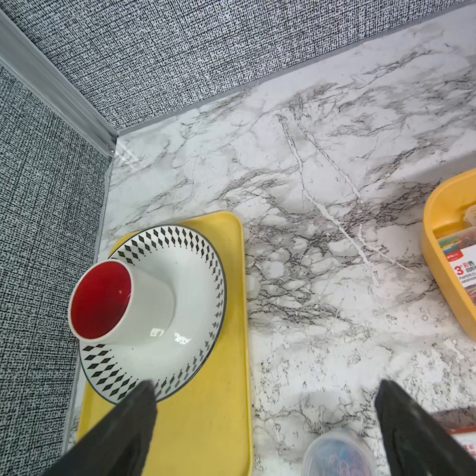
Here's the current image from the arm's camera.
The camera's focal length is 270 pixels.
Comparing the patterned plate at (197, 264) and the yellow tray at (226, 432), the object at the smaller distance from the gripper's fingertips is the yellow tray.
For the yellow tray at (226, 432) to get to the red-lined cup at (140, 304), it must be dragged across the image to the left.
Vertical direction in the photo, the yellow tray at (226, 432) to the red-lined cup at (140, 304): up.
